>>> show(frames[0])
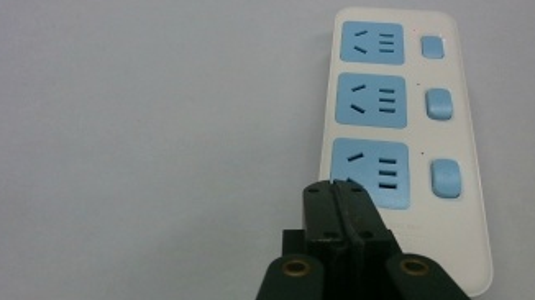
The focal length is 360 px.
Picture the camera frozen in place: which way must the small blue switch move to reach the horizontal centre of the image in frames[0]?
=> Left
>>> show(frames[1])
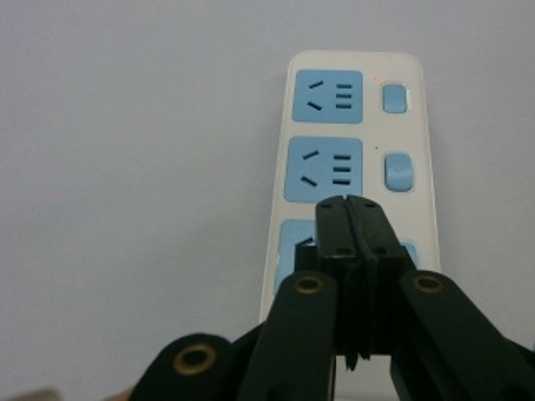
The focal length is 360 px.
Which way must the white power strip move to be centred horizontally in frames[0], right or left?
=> Left
